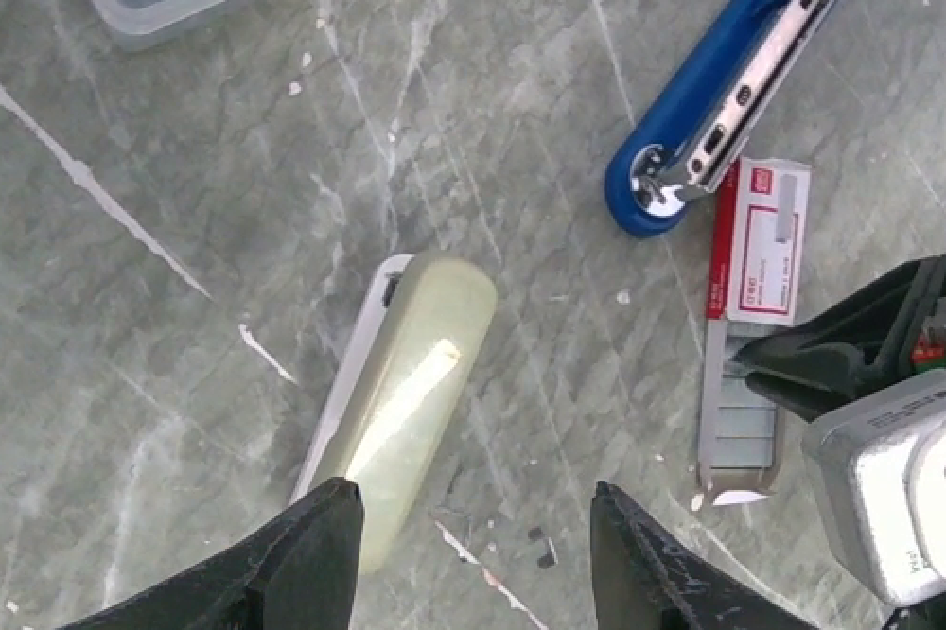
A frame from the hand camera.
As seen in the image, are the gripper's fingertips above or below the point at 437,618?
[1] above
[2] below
[1]
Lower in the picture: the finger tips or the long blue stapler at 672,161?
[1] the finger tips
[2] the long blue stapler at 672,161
[1]
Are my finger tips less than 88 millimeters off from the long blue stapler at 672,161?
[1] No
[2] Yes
[1]
